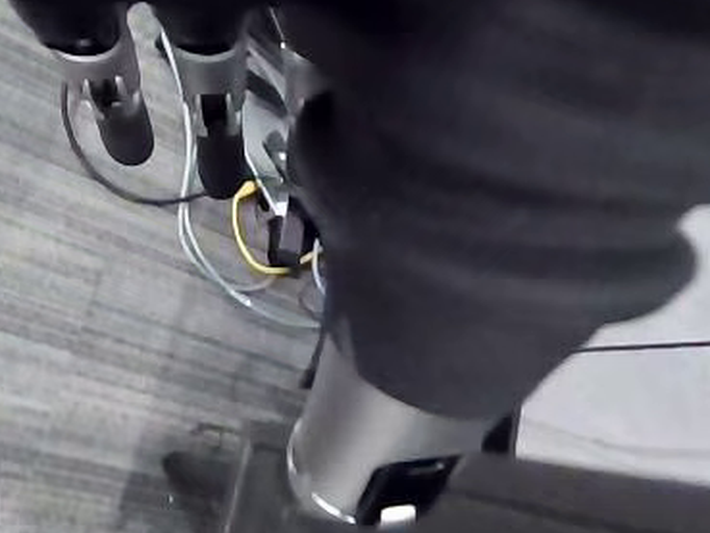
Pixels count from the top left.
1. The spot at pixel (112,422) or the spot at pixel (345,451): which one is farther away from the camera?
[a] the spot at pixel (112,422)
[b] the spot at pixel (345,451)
a
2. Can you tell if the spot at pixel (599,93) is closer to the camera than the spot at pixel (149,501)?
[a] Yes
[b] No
a
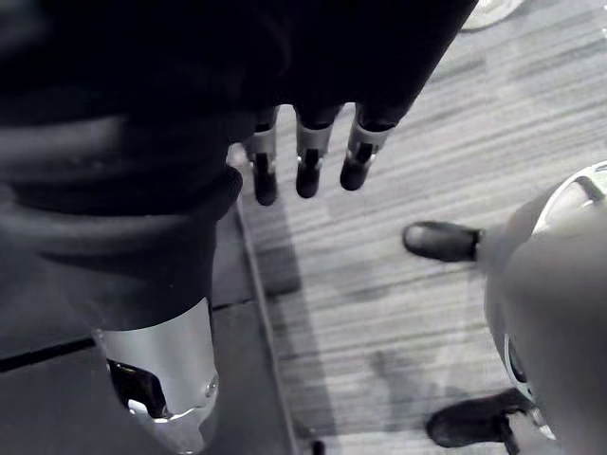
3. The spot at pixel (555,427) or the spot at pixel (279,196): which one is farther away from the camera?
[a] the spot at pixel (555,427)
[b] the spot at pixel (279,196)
b
